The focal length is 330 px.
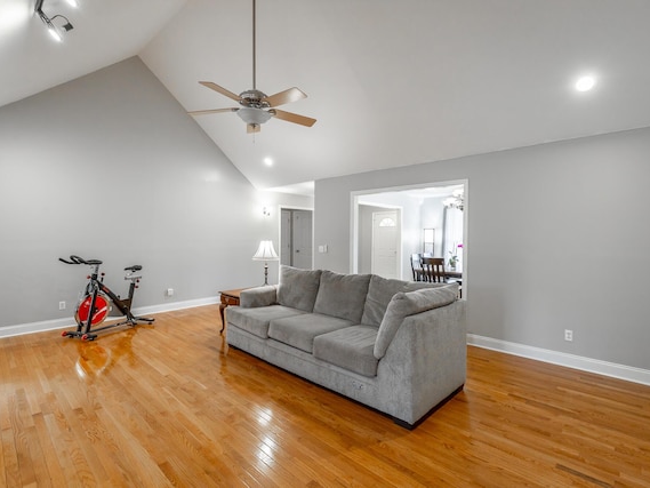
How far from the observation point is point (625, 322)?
10.7ft

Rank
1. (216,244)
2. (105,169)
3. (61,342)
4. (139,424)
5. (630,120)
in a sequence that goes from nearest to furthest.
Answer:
1. (139,424)
2. (630,120)
3. (61,342)
4. (105,169)
5. (216,244)

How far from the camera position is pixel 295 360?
125 inches

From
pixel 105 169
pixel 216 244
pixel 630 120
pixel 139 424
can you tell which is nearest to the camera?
pixel 139 424

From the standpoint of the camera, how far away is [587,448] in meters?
2.18

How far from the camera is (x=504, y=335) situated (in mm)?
3984

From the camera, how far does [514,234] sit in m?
3.91

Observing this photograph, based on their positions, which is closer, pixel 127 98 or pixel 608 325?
pixel 608 325

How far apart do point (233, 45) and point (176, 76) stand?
160 cm

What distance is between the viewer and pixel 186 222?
6.14 meters

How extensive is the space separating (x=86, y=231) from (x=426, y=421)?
5.29 meters

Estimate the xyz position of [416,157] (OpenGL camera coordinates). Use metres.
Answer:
(1.31, 1.24, -4.72)

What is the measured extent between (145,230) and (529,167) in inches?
227

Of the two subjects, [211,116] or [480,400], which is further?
[211,116]

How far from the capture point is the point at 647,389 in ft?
10.0

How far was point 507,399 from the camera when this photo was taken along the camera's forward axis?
283cm

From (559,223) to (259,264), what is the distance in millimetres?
5584

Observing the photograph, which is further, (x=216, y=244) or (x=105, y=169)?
(x=216, y=244)

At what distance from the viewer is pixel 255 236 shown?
24.0ft

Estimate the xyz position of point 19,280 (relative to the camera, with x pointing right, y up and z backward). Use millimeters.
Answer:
(-4134, -496, -4471)

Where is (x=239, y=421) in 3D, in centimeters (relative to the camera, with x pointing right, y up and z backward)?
(-64, -132, -246)

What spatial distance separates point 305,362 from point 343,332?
45 cm

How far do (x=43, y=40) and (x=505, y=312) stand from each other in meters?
5.76
